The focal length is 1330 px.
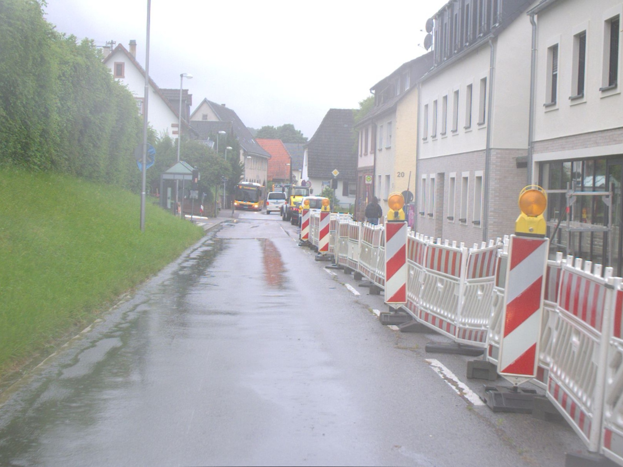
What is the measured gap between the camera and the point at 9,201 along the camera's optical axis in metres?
21.0

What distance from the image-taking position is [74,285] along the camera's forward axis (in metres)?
17.1

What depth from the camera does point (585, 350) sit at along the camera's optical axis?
977 cm

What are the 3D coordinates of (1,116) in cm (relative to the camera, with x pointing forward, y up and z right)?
(2963, 260, -691)

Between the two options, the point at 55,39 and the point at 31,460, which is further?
the point at 55,39

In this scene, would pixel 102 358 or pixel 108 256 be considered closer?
pixel 102 358

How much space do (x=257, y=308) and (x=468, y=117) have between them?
2853 cm

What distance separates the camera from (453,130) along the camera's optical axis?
47.2 m

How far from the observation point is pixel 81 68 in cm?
4012

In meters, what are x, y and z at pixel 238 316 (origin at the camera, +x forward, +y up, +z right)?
(17.03, -1.05, -0.94)

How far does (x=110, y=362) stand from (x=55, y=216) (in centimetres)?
1204

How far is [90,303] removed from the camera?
16.2 meters

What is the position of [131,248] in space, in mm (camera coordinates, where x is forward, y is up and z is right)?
(26275, -295, -3552)

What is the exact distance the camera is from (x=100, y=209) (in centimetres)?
3282

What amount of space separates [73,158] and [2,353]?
29.3m

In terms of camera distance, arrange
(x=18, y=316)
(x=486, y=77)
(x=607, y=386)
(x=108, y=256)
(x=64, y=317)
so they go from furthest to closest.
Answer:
(x=486, y=77)
(x=108, y=256)
(x=64, y=317)
(x=18, y=316)
(x=607, y=386)

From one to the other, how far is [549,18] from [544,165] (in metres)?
6.91

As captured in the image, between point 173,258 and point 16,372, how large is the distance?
66.3 feet

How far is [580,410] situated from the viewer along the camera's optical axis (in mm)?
8471

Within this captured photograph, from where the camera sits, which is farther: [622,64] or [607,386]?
[622,64]

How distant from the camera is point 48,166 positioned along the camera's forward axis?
35499 mm

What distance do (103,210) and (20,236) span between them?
14354 mm

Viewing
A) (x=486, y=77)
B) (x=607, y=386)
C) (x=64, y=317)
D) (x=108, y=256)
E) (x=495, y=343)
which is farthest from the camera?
(x=486, y=77)
